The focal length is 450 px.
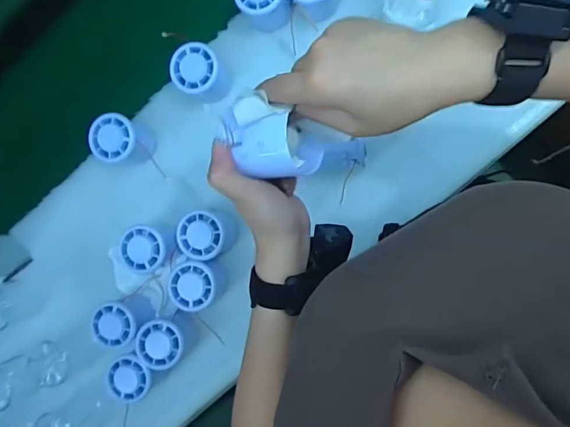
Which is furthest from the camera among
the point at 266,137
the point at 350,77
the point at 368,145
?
the point at 368,145

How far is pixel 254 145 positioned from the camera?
0.293 meters

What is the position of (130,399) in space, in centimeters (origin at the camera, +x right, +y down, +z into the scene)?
(-18.1, 22.0, 54.0)

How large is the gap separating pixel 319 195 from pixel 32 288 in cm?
38.6

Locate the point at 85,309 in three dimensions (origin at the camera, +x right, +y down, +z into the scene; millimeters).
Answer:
(-273, 132, 638)

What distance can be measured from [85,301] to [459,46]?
587mm

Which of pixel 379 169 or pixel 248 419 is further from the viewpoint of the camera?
pixel 379 169

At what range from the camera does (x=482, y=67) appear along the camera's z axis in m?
0.226

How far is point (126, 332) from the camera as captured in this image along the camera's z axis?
0.531 m

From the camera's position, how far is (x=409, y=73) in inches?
9.32

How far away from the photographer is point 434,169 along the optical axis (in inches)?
20.22

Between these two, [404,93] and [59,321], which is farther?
[59,321]

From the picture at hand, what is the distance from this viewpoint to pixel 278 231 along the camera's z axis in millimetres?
324

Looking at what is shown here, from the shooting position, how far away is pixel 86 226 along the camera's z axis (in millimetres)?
609

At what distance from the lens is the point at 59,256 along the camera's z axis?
604 millimetres

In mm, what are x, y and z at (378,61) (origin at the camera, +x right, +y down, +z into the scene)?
(51, -82, 237)

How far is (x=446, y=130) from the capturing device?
1.621 feet

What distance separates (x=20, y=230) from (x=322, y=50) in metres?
0.531

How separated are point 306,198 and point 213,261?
140 millimetres

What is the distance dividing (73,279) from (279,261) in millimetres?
397

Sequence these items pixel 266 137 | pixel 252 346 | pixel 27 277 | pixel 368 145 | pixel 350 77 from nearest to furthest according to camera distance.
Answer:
pixel 350 77
pixel 266 137
pixel 252 346
pixel 368 145
pixel 27 277

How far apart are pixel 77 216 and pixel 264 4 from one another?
14.12 inches
